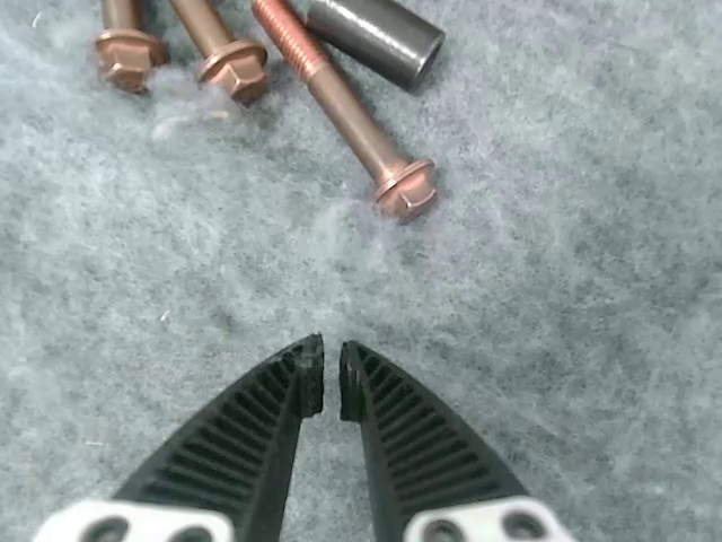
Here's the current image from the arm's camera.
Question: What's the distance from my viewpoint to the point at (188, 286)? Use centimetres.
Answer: Roughly 14.0cm

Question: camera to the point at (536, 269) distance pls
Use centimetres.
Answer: Roughly 14.7cm

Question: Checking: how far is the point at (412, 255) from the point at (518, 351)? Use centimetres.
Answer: Roughly 4.0cm

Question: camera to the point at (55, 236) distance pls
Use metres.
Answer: Roughly 0.139m

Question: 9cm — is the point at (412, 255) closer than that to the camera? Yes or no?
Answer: No

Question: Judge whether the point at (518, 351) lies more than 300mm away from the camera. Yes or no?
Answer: No

